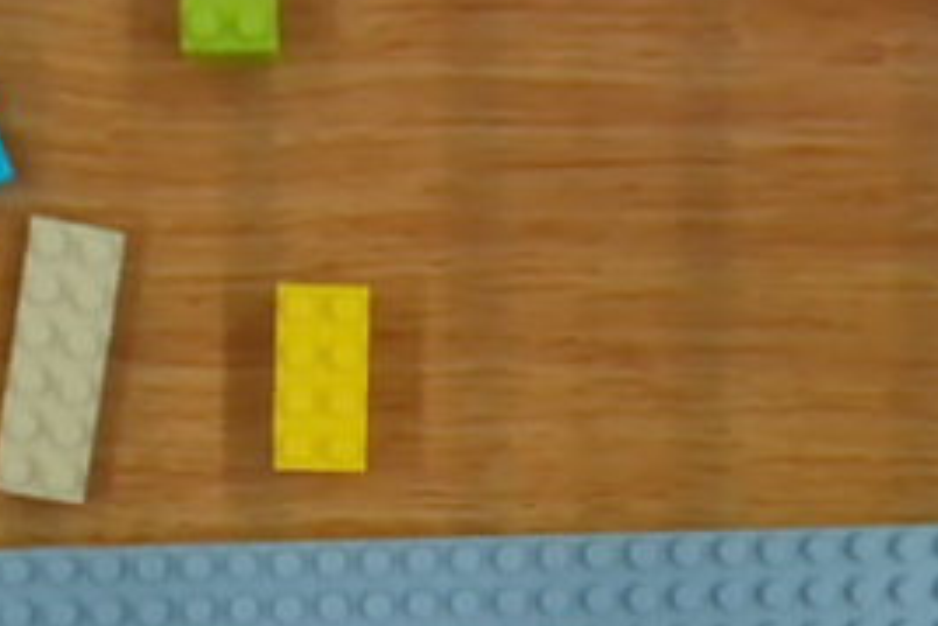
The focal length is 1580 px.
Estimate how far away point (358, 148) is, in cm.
27.7
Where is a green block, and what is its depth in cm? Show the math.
Position in the image: (232, 5)
Edges: (183, 5), (278, 5)
Apparent size = 278 - 183 = 95 px
Actual size: about 1.6 cm
Distance = focal length * actual size / apparent size = 1580 * 1.6 / 95 = 26.6 cm
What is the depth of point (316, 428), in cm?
27.1
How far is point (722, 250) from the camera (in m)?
0.280
